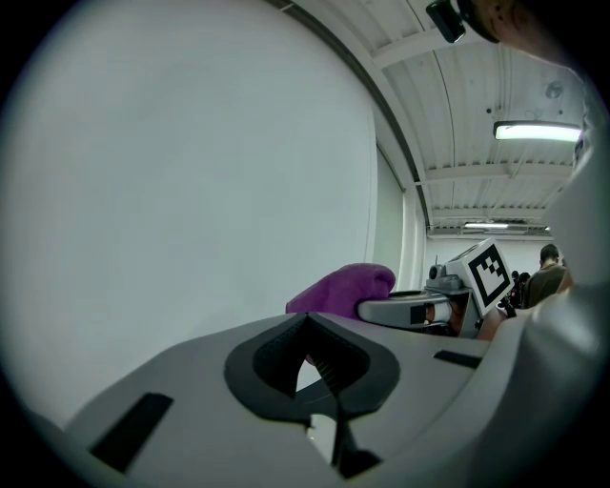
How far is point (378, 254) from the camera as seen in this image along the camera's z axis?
135.4cm

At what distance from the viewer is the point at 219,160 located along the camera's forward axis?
276mm

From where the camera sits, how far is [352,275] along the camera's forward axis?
165 millimetres

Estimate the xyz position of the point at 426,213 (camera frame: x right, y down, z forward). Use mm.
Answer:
(3421, -871, 3326)

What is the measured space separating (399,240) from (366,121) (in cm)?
174.8

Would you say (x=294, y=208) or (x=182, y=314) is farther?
(x=294, y=208)

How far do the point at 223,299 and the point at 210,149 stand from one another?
0.347 meters

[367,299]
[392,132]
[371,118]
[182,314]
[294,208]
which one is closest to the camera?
[367,299]

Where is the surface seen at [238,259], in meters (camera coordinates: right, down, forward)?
(-0.155, 0.037, 0.315)

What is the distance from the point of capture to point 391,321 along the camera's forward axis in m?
0.132

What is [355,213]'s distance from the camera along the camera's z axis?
64.2cm

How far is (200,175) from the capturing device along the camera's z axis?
0.252m

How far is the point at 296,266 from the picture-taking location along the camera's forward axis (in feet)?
1.397

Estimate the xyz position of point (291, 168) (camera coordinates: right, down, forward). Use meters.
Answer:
(-0.044, -0.230, 0.407)

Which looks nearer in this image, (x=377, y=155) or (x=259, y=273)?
(x=259, y=273)

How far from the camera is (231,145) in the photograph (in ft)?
0.946

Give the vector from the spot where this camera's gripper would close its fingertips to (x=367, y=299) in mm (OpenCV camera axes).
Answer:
(65, 13, 46)

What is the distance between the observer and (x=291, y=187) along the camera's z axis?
1.343 feet

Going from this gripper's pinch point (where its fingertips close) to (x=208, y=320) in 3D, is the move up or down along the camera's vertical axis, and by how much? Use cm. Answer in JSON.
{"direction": "down", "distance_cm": 11.9}

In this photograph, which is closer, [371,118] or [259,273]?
[259,273]

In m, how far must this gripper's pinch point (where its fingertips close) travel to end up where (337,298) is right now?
0.058

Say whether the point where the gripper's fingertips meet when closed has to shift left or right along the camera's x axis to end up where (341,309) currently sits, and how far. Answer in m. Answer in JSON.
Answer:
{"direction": "right", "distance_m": 0.034}

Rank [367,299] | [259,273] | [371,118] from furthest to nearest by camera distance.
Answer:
[371,118], [259,273], [367,299]

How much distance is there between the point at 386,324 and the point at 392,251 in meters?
1.865

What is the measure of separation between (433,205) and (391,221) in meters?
2.907

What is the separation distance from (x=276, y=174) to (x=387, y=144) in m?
1.850

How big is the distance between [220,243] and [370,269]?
29.4cm
